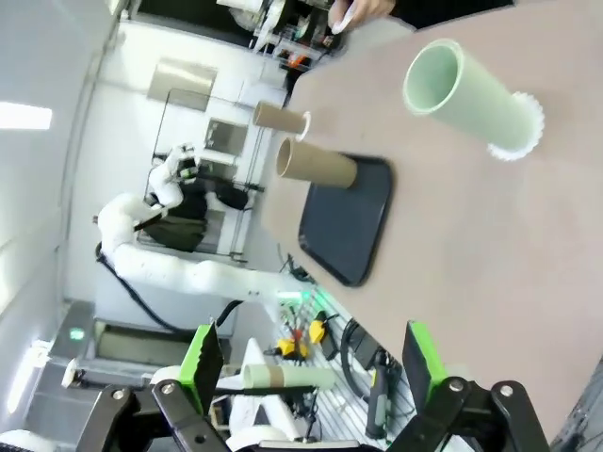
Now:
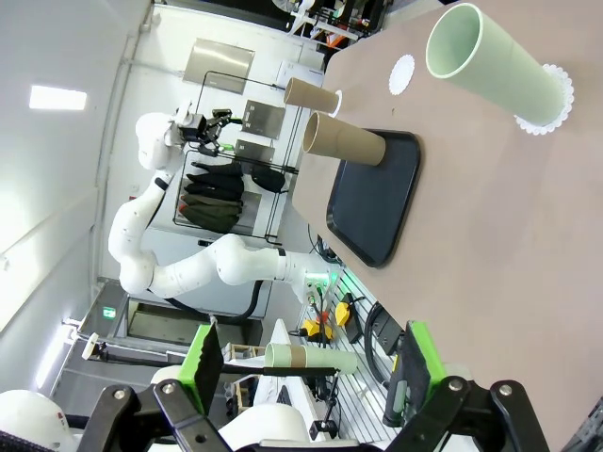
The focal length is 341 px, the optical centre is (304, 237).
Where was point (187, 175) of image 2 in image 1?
[150, 193]
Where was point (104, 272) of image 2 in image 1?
[70, 293]
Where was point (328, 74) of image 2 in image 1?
[294, 96]
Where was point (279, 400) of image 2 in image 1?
[257, 419]
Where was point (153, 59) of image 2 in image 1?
[117, 77]
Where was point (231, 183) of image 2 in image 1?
[195, 201]
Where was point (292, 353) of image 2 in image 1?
[270, 373]
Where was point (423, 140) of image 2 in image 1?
[394, 164]
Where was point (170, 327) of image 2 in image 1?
[138, 347]
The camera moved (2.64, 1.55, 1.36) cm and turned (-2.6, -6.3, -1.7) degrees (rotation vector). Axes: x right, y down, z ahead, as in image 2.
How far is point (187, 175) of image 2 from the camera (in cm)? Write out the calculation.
Same point in image 1: (150, 193)
Lens distortion: too large to triangulate
Depth by eye ≈ 414.6 cm
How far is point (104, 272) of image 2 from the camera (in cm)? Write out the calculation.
Same point in image 1: (70, 293)
Lens distortion: too large to triangulate
Depth by eye ≈ 444.0 cm
